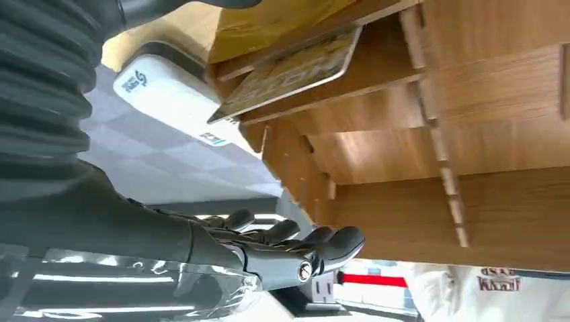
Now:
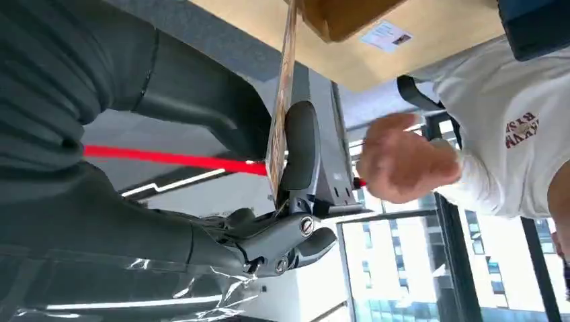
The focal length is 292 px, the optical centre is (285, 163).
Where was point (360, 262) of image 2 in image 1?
out of view
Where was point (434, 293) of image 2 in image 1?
out of view
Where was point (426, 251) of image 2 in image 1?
out of view
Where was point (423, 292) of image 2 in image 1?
out of view
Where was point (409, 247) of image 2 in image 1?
out of view
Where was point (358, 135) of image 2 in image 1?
hidden
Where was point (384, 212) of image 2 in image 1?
[361, 305]
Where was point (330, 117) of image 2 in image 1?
hidden
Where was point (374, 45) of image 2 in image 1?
hidden
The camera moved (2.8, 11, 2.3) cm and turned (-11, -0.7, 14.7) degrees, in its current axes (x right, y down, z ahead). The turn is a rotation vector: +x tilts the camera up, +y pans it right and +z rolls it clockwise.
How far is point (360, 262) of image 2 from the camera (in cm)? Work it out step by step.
In image 1: out of view, so can't triangulate
Estimated depth: about 388.0 cm
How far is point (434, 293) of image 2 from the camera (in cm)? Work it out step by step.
In image 1: out of view, so can't triangulate
Estimated depth: about 338.6 cm
